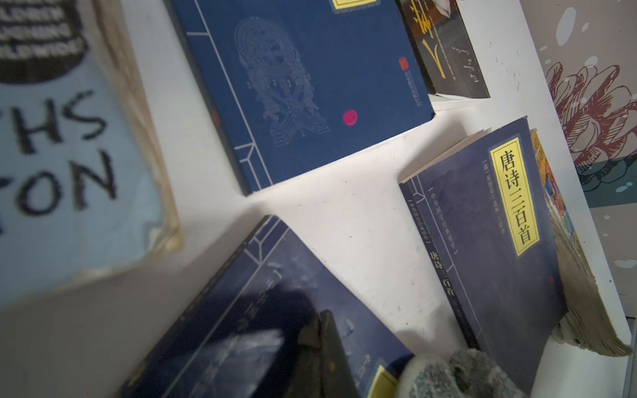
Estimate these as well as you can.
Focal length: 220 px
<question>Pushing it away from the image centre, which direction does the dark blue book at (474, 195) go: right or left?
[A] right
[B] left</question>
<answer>A</answer>
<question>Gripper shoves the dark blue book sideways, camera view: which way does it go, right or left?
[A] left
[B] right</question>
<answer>B</answer>
